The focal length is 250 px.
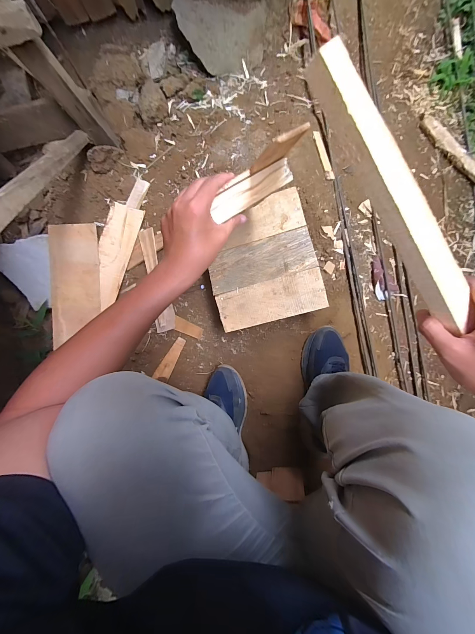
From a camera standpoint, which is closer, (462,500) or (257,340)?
(462,500)

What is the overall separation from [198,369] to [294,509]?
1.318 ft

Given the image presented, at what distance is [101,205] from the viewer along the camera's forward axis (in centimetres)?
77.8

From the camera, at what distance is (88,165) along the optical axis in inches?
30.18

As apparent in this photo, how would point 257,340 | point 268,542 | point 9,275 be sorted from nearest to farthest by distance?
point 268,542 → point 257,340 → point 9,275

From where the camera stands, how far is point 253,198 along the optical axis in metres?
0.365

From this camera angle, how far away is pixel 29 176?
456 millimetres

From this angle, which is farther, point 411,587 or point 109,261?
point 109,261

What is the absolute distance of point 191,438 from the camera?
27.0 centimetres

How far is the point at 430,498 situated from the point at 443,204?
2.701 ft

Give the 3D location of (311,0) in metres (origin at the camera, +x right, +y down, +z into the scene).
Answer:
(0.207, -0.885, 0.710)

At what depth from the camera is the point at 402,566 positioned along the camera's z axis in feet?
0.515

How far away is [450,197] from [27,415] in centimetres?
101.2

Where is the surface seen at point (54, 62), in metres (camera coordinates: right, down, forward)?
(-0.392, -0.545, 0.544)

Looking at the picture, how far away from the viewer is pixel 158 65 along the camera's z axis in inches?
30.46

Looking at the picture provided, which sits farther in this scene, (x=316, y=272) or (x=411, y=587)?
(x=316, y=272)

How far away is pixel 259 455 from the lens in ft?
2.052

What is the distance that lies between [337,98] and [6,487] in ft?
1.347

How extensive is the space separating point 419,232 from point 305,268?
1.007 feet

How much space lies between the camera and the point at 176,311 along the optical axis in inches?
27.86

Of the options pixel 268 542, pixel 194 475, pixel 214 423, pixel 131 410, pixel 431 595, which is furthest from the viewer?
pixel 214 423

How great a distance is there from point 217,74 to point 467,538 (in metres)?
1.009

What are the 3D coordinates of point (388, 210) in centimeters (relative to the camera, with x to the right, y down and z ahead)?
(14.4, -10.1, 24.2)
